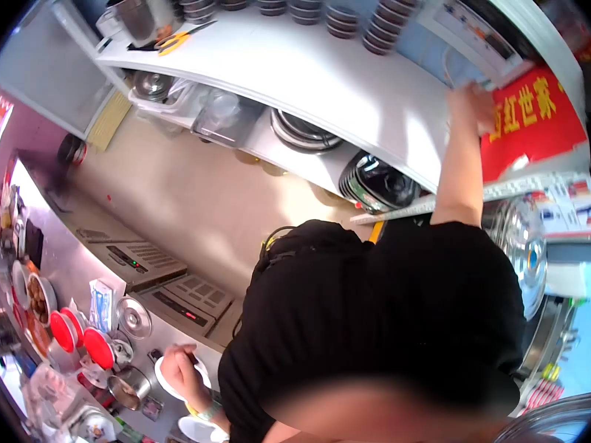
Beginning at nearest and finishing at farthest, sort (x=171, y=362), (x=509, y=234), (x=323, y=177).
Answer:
(x=171, y=362)
(x=509, y=234)
(x=323, y=177)

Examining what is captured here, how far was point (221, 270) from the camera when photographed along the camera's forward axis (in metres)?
1.325

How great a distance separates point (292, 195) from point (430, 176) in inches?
37.94

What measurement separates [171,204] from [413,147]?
1.497 metres

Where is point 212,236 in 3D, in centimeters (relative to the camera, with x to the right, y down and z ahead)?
(-55.8, 10.0, 146.1)

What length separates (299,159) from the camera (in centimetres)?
96.0

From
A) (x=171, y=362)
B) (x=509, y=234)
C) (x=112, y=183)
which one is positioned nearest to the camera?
(x=171, y=362)

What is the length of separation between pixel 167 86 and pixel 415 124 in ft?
3.571

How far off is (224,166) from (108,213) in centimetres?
99.1

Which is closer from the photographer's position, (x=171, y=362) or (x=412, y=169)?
(x=171, y=362)

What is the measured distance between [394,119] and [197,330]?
889mm

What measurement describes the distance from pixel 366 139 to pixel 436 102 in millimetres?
298

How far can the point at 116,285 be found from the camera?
0.568 meters

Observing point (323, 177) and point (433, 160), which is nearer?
point (433, 160)

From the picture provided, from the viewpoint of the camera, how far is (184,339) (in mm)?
588

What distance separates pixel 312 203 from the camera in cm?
139.4

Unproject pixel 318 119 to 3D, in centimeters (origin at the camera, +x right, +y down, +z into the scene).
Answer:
(5.6, -24.8, 51.0)

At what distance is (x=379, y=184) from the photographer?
667mm

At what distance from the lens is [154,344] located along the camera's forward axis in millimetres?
566

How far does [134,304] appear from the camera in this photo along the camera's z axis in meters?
0.581

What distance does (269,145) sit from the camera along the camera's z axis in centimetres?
94.4

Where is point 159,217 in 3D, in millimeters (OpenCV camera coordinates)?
(-941, -30, 1375)
